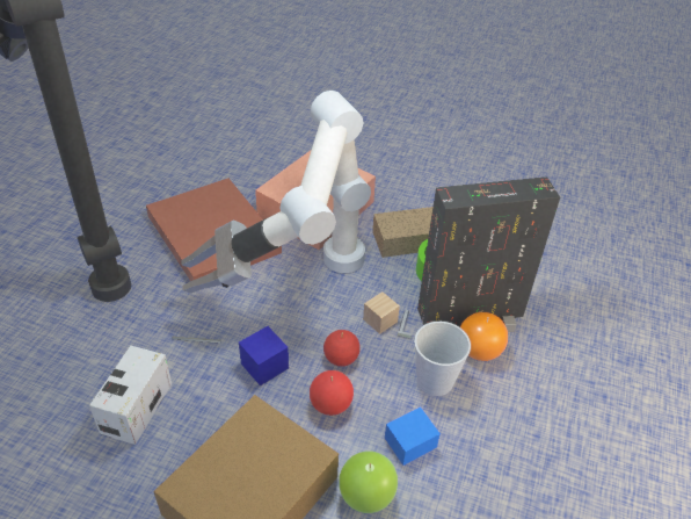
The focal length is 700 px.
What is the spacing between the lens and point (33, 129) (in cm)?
164.5

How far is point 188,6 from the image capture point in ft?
6.991

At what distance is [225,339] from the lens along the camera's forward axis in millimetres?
1221

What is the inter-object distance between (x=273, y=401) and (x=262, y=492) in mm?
204

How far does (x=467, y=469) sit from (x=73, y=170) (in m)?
0.744

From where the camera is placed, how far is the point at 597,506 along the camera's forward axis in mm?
1016

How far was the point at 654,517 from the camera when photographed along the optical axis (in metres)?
1.006

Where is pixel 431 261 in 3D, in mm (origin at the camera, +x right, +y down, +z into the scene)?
(143, 4, 1154)

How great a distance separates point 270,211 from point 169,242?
0.671 ft

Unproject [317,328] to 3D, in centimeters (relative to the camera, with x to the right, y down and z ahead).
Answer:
(-5.0, 12.1, 124.5)

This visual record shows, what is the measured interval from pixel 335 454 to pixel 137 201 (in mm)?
752

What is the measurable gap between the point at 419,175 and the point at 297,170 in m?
0.291

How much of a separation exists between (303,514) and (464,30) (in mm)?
1582

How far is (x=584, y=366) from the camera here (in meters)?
1.199

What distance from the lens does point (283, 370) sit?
46.18 inches

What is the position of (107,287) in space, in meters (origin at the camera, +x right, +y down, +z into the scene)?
(-0.419, 0.049, 1.253)

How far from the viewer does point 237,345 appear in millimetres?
1212

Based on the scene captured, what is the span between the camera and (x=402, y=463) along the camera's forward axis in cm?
105.5
